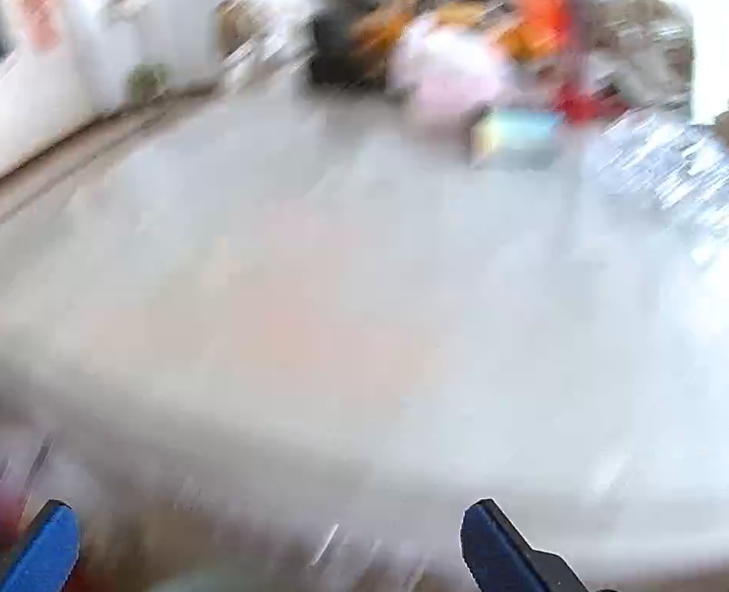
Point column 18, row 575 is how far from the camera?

0.06 m

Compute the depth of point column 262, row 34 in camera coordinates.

1.56 m

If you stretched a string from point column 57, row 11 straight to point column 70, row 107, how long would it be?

0.83 m

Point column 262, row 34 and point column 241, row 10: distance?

0.13 m

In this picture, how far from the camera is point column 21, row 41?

2.34 m

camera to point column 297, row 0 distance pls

1.69 m

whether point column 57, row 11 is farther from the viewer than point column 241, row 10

Yes

